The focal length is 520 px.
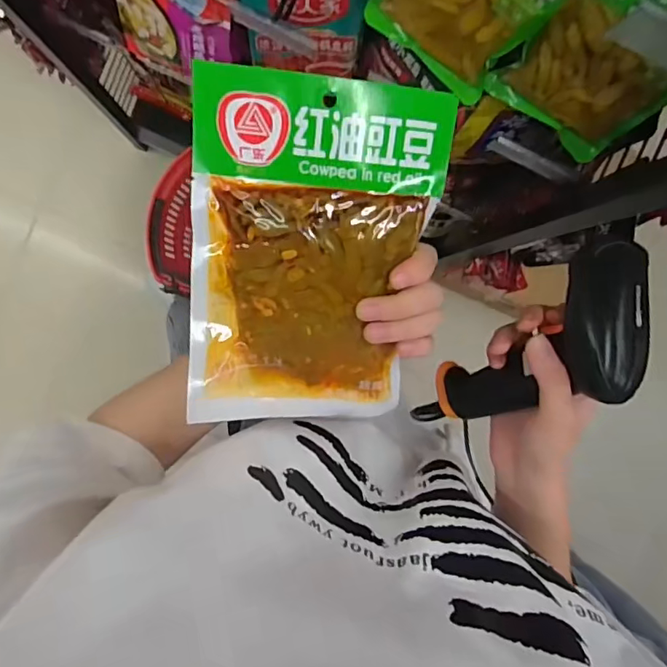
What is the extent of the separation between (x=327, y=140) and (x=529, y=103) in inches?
14.61

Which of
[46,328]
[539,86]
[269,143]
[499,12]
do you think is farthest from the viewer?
[46,328]

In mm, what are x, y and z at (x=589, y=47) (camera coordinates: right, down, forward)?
(231, -258, 473)

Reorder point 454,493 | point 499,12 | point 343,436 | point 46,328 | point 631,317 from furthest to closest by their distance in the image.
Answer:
point 46,328
point 499,12
point 343,436
point 454,493
point 631,317

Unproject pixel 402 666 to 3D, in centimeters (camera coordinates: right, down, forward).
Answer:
(3.0, 14.7, 23.1)

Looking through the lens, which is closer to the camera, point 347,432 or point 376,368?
point 376,368

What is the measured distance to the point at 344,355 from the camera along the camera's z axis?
12.91 inches

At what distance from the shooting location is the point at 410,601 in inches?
10.79

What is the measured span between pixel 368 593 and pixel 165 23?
719 mm

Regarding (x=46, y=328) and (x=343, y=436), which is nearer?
(x=343, y=436)

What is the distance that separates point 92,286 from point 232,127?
5.117 feet

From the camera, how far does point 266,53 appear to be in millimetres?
707

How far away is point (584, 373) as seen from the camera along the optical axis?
316 millimetres

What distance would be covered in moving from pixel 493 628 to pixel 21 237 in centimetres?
171.4

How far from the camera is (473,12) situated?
0.472 meters

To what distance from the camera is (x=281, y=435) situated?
0.356 m

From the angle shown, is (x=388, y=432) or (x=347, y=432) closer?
(x=347, y=432)

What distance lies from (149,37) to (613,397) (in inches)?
28.88

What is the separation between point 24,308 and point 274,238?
1593 millimetres

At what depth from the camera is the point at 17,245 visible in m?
1.577

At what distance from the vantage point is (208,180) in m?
0.291

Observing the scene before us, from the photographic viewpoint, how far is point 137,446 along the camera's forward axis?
37.0 cm

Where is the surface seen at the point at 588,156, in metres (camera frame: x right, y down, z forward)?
(0.282, -0.195, 0.578)
